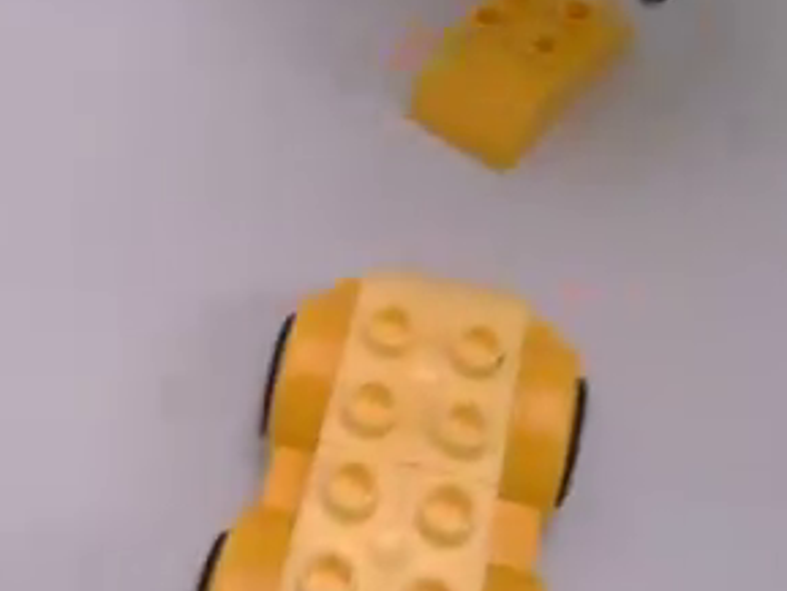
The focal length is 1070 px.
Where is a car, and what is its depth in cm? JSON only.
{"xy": [393, 570], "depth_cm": 16.9}
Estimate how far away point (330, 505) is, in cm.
17.4
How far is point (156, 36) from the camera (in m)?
0.298
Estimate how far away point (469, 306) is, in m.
0.199
